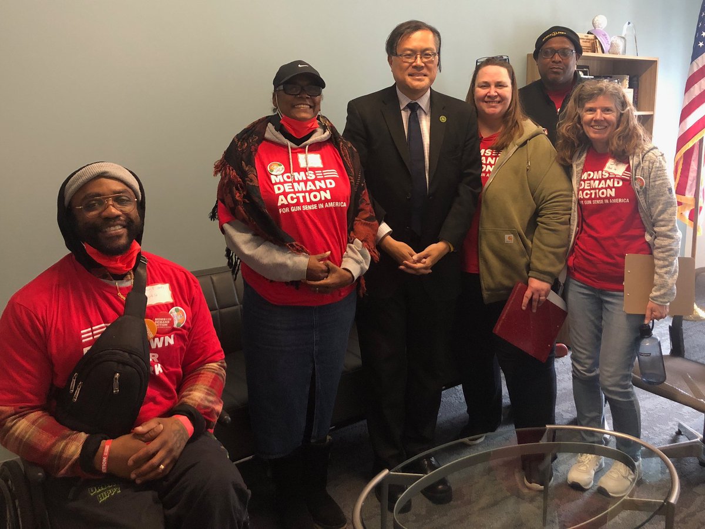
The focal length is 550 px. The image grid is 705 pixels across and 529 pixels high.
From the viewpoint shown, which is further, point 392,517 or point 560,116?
point 560,116

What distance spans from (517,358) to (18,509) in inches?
63.3

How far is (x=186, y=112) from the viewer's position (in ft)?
8.04

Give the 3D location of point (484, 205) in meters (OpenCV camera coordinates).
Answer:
(0.48, -0.21, 1.98)

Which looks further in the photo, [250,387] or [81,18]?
[81,18]

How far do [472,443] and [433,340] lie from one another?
402 mm

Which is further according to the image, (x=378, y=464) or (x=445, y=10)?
(x=445, y=10)

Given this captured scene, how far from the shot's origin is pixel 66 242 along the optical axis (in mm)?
1344

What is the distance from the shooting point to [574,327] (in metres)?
2.02

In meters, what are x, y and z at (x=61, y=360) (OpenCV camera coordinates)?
(-0.67, 0.22, 1.27)

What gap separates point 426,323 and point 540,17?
2.62 m

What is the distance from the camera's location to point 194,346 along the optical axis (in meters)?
1.51

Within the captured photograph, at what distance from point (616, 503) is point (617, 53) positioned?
320 cm

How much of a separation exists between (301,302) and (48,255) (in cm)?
125

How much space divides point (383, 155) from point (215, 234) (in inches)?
43.7

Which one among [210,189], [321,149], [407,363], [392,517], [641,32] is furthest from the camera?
[641,32]

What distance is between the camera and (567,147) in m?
1.97

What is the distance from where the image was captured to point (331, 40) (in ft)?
9.08

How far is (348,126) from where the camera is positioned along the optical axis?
1.92m

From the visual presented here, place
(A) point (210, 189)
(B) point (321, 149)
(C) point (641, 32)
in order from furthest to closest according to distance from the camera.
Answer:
(C) point (641, 32)
(A) point (210, 189)
(B) point (321, 149)

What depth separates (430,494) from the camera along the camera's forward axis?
1506mm

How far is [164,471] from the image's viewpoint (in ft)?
4.28

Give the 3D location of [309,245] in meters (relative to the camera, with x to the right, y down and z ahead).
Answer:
(-0.13, -0.06, 1.65)
